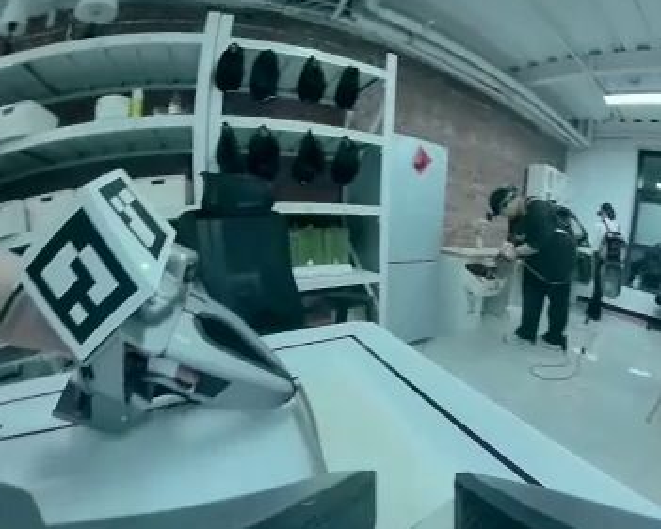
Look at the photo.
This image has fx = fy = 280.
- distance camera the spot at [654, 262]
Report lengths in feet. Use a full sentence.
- The spot at [654, 262] lies at roughly 8.1 ft from the camera.
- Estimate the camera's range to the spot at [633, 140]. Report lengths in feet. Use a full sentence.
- From the lens, the spot at [633, 140] is about 8.8 ft away.
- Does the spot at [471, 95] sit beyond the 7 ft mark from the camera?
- Yes.
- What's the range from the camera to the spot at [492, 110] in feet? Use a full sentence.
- The z-distance from the camera to the spot at [492, 110] is 9.6 ft.
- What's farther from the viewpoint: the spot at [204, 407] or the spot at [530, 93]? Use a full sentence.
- Of the spot at [204, 407] and the spot at [530, 93], the more distant from the viewpoint is the spot at [530, 93].
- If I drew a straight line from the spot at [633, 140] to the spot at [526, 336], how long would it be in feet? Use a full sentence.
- The 3D distance between the spot at [633, 140] and the spot at [526, 336] comes to 12.5 ft.
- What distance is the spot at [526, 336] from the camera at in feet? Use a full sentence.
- The range from the camera to the spot at [526, 336] is 6.6 ft.
